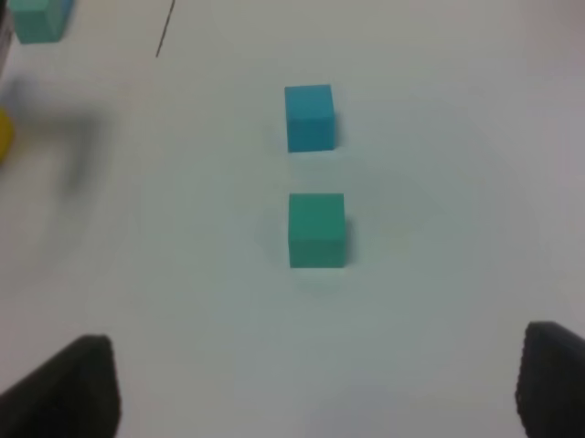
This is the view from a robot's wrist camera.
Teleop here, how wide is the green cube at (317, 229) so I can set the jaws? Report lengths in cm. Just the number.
4.0
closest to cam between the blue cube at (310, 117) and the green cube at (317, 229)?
green cube
